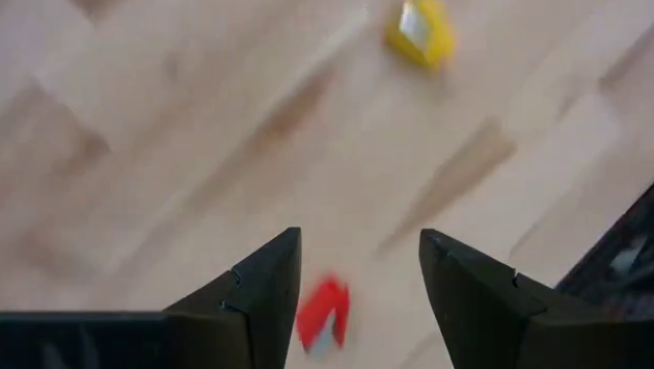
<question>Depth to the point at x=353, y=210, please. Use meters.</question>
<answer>about 0.230 m</answer>
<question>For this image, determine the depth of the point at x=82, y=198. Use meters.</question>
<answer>about 0.194 m</answer>
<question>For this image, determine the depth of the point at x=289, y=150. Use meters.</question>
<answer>about 0.214 m</answer>
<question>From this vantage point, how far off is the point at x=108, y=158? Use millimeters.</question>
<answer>about 193 mm</answer>
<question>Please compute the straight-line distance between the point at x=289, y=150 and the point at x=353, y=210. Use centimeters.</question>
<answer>about 6.0 cm</answer>
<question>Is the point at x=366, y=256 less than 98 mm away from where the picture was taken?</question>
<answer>no</answer>
